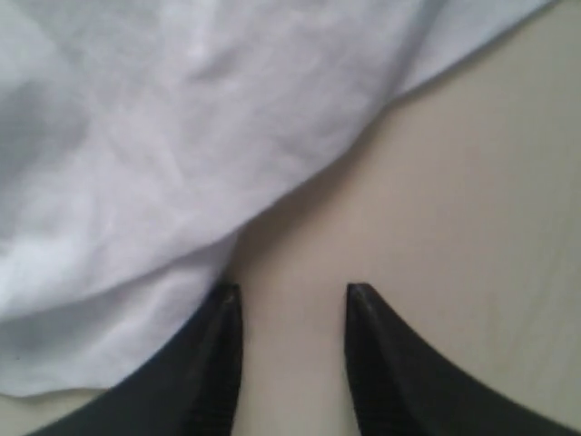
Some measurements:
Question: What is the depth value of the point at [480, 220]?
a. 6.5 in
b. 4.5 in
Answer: b

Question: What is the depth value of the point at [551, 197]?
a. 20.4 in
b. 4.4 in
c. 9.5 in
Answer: b

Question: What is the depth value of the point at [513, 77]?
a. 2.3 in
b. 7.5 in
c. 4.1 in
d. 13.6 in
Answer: c

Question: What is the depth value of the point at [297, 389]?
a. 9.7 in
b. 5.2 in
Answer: b

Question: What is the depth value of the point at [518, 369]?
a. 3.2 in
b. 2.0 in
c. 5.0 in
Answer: c

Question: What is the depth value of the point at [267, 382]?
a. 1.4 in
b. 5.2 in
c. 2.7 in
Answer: b

